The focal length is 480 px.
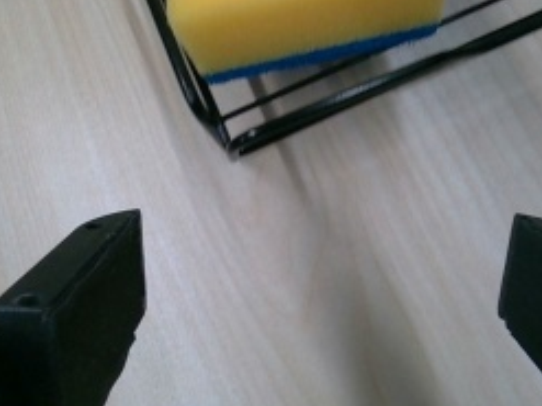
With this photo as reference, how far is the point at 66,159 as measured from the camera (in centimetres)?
18.8

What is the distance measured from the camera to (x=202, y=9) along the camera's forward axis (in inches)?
4.37

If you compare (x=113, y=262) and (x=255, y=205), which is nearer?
(x=113, y=262)

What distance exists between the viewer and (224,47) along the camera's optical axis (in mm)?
119

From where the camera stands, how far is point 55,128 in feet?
0.629

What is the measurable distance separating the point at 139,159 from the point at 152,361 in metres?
0.074

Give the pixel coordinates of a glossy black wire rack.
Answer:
[339,102]

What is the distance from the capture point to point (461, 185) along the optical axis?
16.1cm

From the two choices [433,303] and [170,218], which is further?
[170,218]

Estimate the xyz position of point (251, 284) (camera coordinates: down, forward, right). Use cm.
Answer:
(2.8, 16.5, -0.7)

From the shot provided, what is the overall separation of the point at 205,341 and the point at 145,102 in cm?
9.4

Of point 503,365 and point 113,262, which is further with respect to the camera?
point 503,365

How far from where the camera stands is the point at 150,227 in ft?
0.578

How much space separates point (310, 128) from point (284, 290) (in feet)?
0.193

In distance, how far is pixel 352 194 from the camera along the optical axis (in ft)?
0.545

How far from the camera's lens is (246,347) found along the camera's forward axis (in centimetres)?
16.0

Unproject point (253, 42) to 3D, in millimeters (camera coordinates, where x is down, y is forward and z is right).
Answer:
(-40, 119, -4)

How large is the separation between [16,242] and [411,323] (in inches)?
5.82
